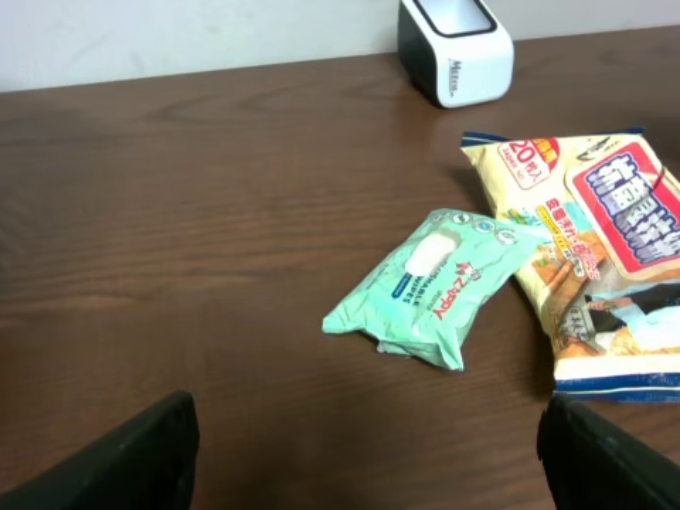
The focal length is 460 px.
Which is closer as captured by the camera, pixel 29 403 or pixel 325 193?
pixel 29 403

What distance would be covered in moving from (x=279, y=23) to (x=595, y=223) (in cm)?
42.5

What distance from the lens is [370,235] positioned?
12.94 inches

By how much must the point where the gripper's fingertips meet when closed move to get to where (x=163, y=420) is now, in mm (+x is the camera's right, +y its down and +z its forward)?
(-37, -3, -8)

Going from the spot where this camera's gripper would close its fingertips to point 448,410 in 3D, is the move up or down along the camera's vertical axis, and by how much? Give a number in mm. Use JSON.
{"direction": "down", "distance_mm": 45}

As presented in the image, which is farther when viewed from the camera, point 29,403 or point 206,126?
point 206,126

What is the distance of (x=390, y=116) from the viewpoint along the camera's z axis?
45.8 cm

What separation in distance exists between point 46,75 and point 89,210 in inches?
10.24

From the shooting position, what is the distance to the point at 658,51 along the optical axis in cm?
57.4

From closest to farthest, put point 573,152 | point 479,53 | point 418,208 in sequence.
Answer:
point 573,152
point 418,208
point 479,53

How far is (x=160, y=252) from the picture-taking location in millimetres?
324

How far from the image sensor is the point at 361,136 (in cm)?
42.9

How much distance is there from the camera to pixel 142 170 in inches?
15.69

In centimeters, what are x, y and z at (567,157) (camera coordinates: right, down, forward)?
(14.5, -6.2, 28.5)

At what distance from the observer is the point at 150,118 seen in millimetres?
465

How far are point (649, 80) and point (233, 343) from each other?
1.799 ft

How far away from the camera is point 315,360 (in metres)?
0.255

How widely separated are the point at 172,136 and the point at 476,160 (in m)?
0.284

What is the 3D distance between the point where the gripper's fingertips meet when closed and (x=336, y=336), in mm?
172

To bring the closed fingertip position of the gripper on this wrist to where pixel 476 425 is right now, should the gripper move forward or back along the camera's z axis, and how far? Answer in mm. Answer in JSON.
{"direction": "forward", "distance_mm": 128}

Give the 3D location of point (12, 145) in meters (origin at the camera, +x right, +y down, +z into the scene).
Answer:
(-0.300, -0.101, 0.435)

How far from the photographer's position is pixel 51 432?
0.231 meters

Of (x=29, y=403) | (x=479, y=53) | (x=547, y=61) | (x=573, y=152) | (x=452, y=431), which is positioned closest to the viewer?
(x=452, y=431)

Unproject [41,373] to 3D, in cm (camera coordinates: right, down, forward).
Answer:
(-16.2, 6.4, 25.7)

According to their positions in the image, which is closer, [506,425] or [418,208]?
[506,425]

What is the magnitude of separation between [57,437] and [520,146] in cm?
31.3

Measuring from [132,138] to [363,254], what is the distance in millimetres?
266
